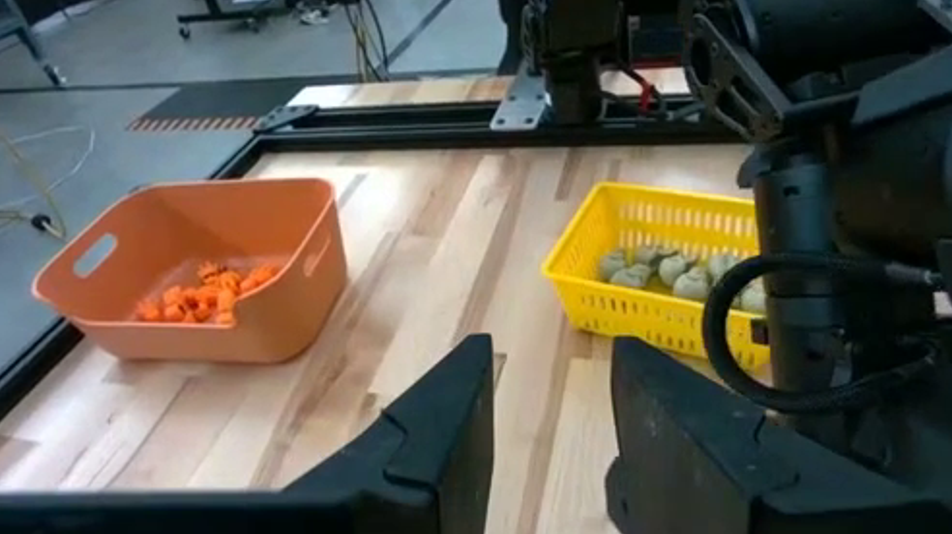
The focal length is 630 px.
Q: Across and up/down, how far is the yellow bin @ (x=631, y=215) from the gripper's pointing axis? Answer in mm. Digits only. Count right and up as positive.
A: [89, -78]
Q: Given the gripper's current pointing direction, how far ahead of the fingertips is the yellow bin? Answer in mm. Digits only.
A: 355
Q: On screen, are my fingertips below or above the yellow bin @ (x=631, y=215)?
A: below
